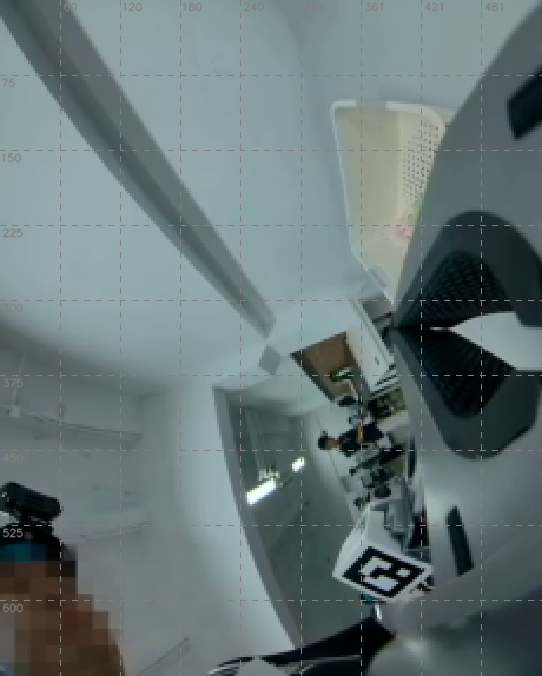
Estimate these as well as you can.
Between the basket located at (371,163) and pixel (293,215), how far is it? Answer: approximately 0.75 meters
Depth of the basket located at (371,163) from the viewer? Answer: approximately 0.30 meters
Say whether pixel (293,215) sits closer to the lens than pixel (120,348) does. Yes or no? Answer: yes
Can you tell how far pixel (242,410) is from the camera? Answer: approximately 3.88 meters
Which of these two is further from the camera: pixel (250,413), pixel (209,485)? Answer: pixel (250,413)
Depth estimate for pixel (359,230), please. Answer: approximately 0.45 meters
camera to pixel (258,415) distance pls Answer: approximately 4.62 meters
